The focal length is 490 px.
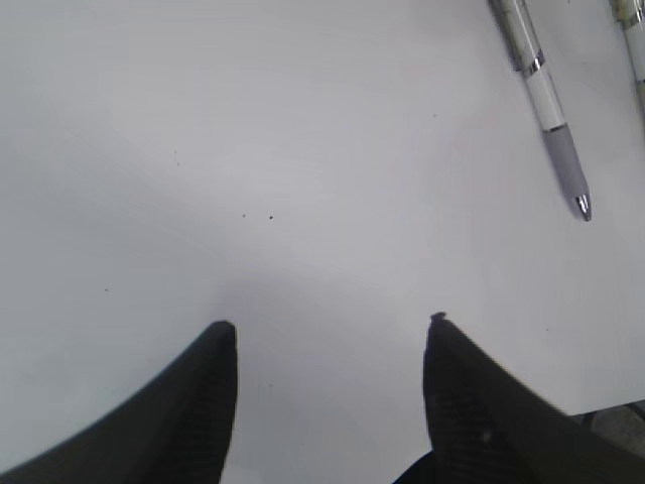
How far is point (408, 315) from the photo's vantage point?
24.2 centimetres

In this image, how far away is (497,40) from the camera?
245 mm

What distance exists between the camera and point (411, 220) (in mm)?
240

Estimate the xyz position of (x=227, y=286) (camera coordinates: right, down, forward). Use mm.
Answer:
(-43, 28, 223)

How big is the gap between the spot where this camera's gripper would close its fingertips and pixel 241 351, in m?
0.116

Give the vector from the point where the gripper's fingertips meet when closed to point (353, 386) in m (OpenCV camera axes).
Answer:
(0.013, 0.046, 0.118)

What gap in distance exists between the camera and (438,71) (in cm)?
23.9

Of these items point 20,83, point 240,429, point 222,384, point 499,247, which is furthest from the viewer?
point 499,247

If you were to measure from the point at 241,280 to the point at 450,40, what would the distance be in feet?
0.497

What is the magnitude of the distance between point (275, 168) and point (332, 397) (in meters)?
0.111

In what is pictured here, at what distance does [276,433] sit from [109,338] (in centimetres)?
8.7

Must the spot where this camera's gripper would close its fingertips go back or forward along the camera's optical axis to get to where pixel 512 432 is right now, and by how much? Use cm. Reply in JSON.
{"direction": "back", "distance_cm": 4.7}

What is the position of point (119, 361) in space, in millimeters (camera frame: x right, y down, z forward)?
(-88, 59, 216)

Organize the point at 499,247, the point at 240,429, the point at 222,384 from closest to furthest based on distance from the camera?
the point at 222,384 → the point at 240,429 → the point at 499,247

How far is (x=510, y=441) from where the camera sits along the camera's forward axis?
72mm

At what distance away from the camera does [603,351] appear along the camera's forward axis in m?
0.266

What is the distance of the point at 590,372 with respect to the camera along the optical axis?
26.5 centimetres

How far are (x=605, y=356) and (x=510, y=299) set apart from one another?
6.5 centimetres

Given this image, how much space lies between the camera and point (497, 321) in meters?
0.252

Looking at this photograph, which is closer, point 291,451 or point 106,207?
point 106,207

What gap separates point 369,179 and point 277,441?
0.424 feet

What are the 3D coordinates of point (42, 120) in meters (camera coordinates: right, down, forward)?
(-0.114, -0.043, 0.205)

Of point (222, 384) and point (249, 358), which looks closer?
point (222, 384)

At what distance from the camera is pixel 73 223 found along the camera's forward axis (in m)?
0.209

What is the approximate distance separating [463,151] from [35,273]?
199mm

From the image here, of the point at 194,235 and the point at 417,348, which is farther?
the point at 417,348

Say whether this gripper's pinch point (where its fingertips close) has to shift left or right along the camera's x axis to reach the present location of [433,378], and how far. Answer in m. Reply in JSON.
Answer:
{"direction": "right", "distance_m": 0.023}
